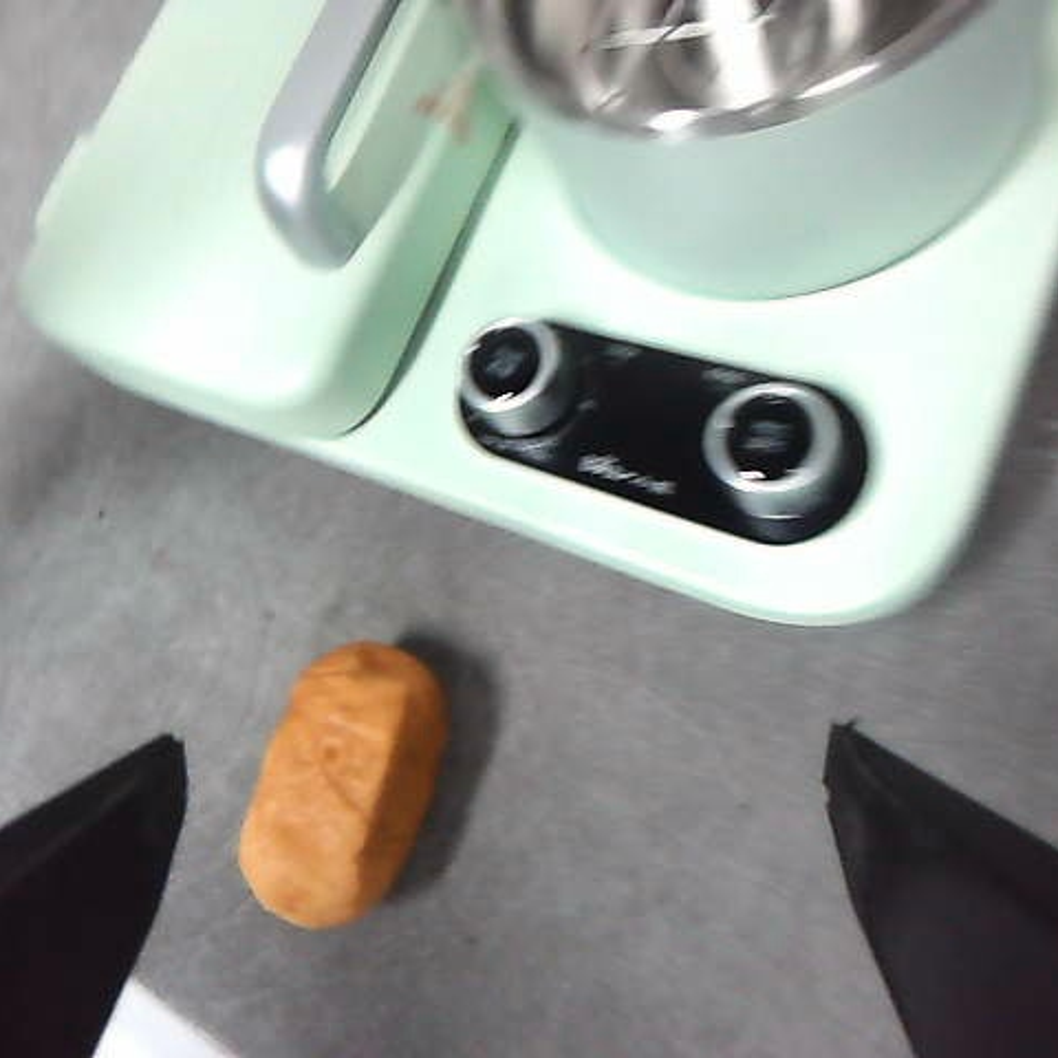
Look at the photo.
What would a ruler say the potato located at (342, 794) is, lengthwise, in millimeters? Answer in JSON. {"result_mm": 93}
How broad is the potato located at (342, 794), in millimeters? Answer in JSON. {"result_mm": 56}
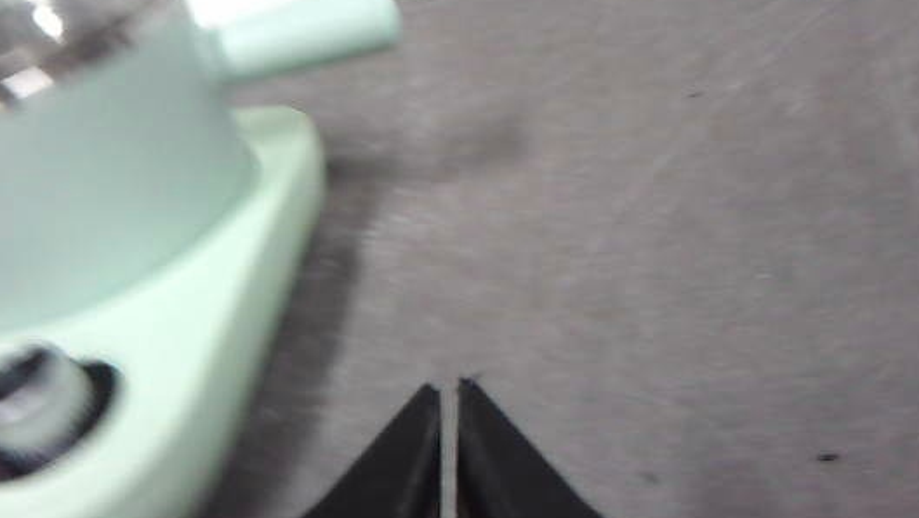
What would a ruler say the stubby green handle located at (348, 19) is, lengthwise, in millimeters? Answer in JSON. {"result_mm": 77}
How broad is the stubby green handle located at (348, 19), in millimeters? Answer in JSON. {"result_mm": 27}
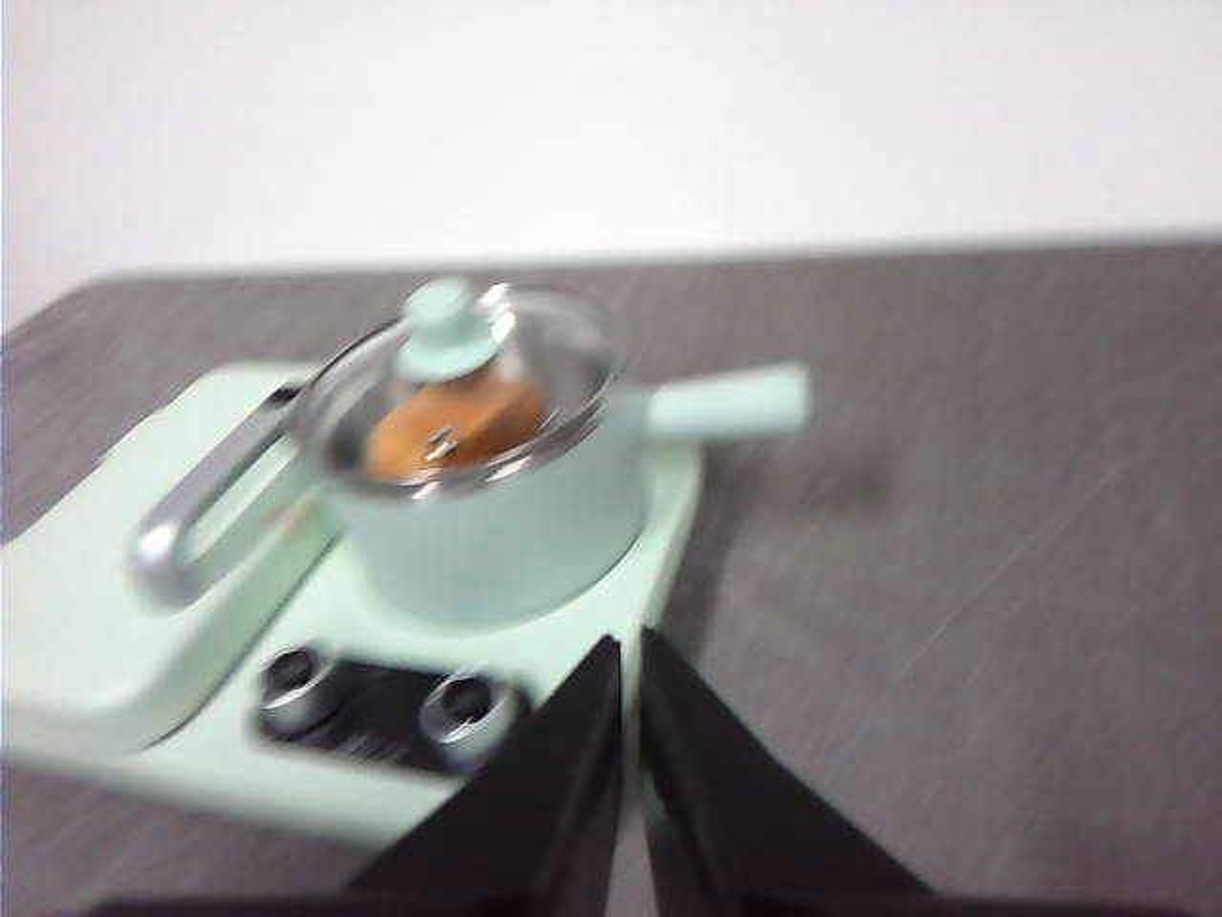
What would a ruler say the lid located at (541, 335) is, lengthwise, in millimeters? Answer in JSON. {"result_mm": 155}
How broad is the mint-green knob located at (451, 342), in millimeters? Answer in JSON. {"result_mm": 41}
